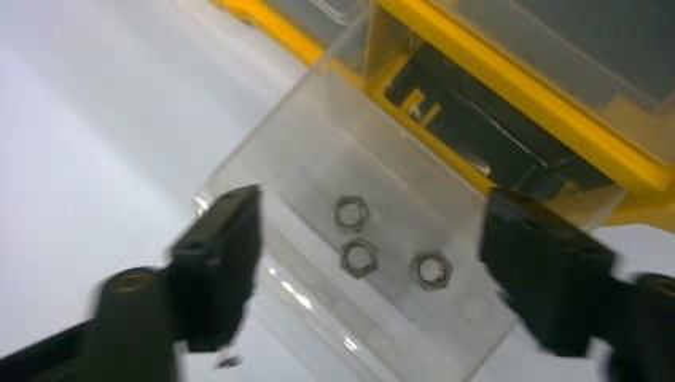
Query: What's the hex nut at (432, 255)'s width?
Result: 0.9 inches wide.
